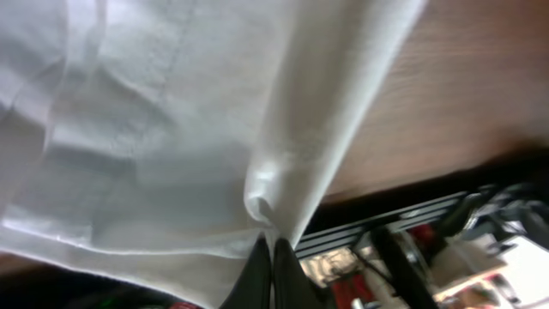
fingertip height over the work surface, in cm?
The tips are 8 centimeters up.
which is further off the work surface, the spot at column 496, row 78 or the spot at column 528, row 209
It's the spot at column 528, row 209.
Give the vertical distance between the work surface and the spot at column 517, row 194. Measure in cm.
It's 3 centimeters up.
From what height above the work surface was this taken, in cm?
The camera is at 11 centimeters.
